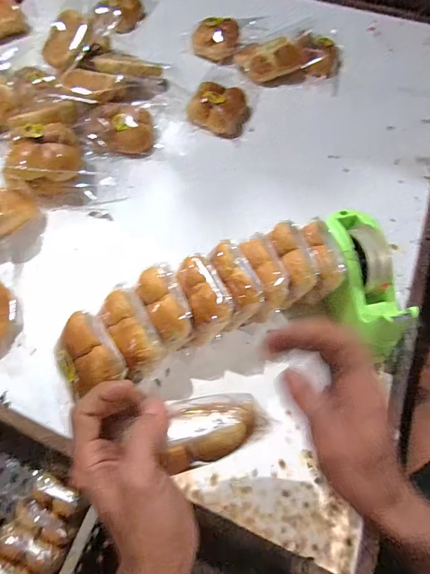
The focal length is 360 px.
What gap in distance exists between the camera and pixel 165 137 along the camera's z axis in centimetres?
70.6

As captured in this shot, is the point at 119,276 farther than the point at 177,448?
Yes

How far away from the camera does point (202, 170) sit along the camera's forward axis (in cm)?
68.0

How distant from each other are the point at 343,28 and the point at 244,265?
86.8 cm

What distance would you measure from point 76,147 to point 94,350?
0.392 metres

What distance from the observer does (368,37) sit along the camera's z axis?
0.937 m

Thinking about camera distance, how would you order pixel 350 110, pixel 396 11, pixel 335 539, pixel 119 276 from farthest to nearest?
pixel 396 11, pixel 350 110, pixel 119 276, pixel 335 539

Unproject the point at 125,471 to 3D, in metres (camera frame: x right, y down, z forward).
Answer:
(-0.058, 0.119, 0.229)

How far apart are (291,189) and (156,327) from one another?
1.344 ft

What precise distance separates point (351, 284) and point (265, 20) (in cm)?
78.4

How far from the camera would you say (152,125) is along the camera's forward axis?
0.714 metres

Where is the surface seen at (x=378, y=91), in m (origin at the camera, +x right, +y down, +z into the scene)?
(0.394, -0.470, 0.856)

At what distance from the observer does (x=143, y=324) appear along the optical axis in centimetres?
43.2

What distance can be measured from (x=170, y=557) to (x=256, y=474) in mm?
244

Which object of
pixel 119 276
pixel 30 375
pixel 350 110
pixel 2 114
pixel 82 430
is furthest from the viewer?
pixel 350 110

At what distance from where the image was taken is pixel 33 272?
0.531 metres

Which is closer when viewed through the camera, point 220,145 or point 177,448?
point 177,448

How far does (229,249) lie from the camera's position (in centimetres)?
46.5

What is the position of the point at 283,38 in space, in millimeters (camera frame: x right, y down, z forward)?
(154, -561, 805)

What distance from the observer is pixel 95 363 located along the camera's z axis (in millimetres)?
406

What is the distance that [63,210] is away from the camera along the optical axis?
60.7 centimetres

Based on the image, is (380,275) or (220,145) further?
(220,145)

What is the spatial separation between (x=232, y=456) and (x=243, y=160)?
0.532 m
